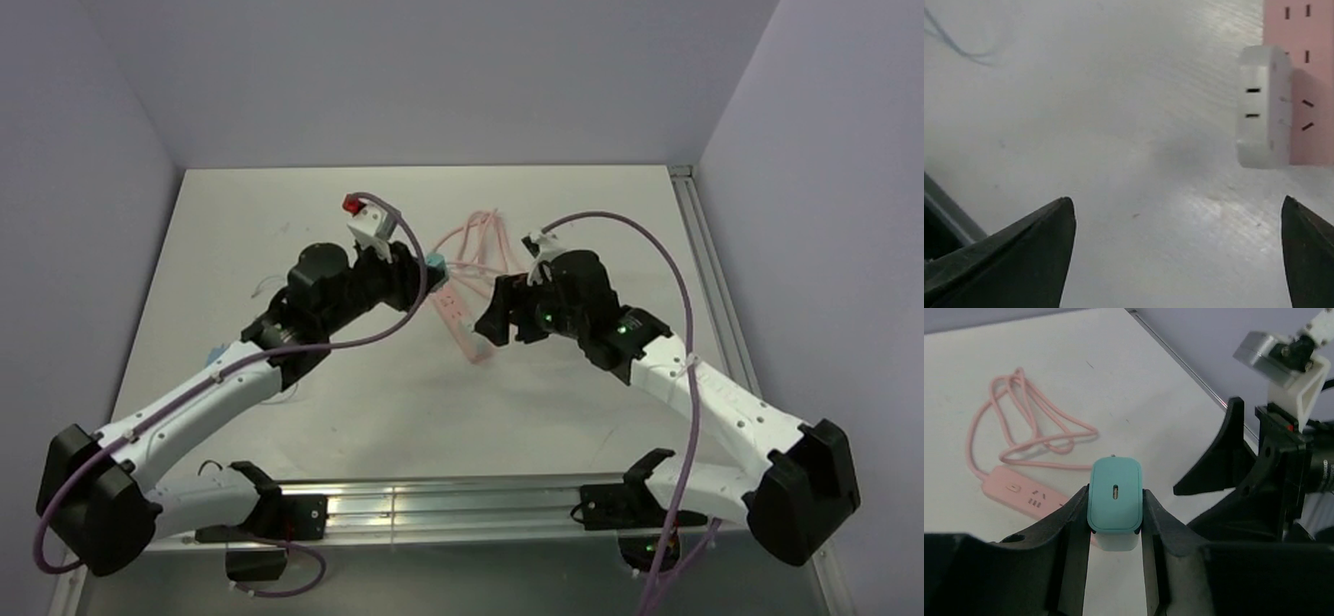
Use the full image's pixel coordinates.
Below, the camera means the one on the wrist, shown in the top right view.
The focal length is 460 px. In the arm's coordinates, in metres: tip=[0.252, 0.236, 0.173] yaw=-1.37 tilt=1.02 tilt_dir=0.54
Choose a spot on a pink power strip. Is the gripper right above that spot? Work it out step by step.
Pink power strip: pixel (1311, 15)
Going straight down, the gripper lands at: (1309, 195)
Error right in the picture ~ 0.010 m
Error up in the picture ~ 0.108 m
Picture right, in the arm's axes = (cos(yaw), sin(yaw)) = (cos(-1.37), sin(-1.37)) = (0.199, -0.980)
Picture up, in the arm's axes = (-sin(yaw), cos(yaw)) = (0.980, 0.199)
Move = error right * picture right + error up * picture up = 0.010 * (0.199, -0.980) + 0.108 * (0.980, 0.199) = (0.108, 0.012) m
New position = tip + move = (0.252, 0.236) + (0.108, 0.012) = (0.360, 0.248) m
Distance to move = sqrt(0.108**2 + 0.012**2) = 0.109 m
Lined up (within 0.02 m)? 0.109 >= 0.02, so no
